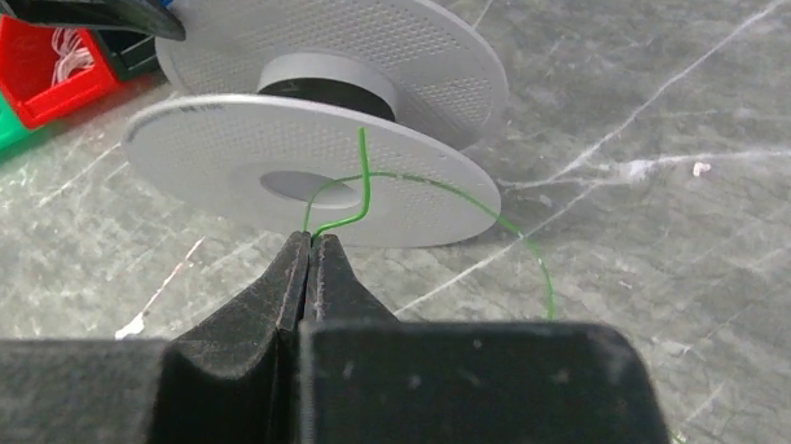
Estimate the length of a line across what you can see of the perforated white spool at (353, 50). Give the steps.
True size: about 16.7 cm
Edge pixels: (176, 14), (506, 82)
Apparent size = sqrt((506 - 176)^2 + (82 - 14)^2) = 337 px
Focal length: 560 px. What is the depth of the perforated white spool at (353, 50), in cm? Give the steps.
Distance = focal length * true size / apparent size = 560 * 16.7 / 337 = 27.8 cm
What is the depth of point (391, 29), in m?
0.259
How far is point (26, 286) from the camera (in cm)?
51.9
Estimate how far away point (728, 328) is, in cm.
28.6
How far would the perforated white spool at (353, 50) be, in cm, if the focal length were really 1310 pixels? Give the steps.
Distance = focal length * true size / apparent size = 1310 * 16.7 / 337 = 64.9 cm
